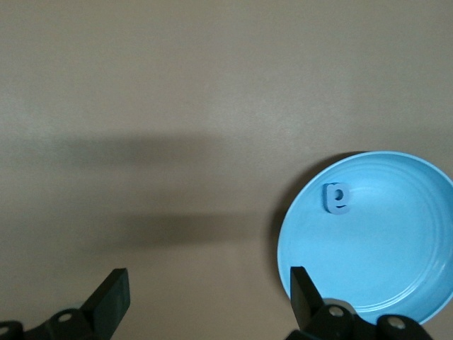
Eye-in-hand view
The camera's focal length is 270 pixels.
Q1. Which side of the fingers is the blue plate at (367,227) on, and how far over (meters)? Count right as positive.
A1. 0.159

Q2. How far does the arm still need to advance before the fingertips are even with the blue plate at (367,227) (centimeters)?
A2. 12.2

